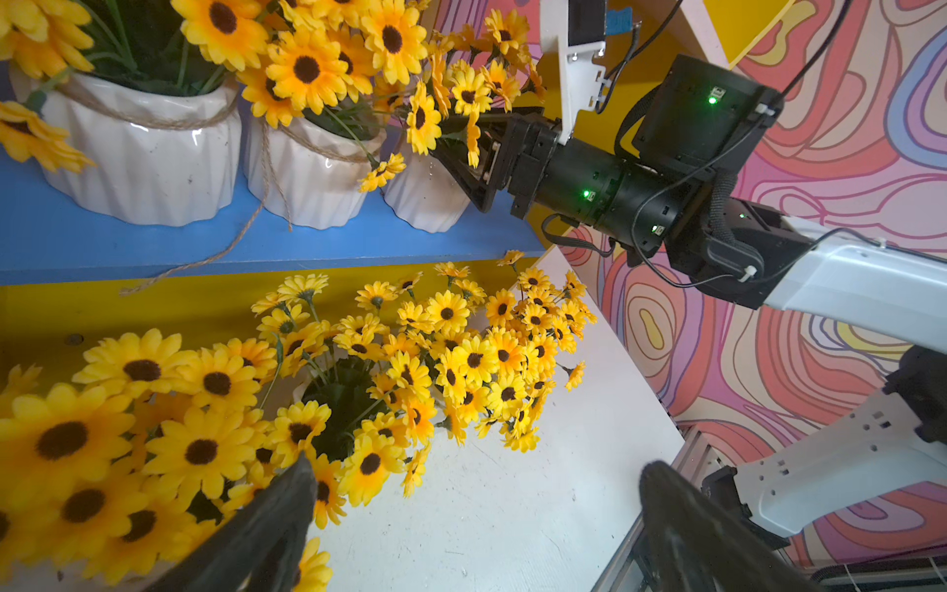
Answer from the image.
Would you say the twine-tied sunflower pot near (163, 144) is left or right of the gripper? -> left
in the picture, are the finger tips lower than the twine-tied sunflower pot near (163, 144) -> yes
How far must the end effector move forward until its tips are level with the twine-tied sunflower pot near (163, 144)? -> 12.1 centimetres
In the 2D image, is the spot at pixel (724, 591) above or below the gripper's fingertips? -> below
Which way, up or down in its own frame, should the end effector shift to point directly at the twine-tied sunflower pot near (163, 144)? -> up
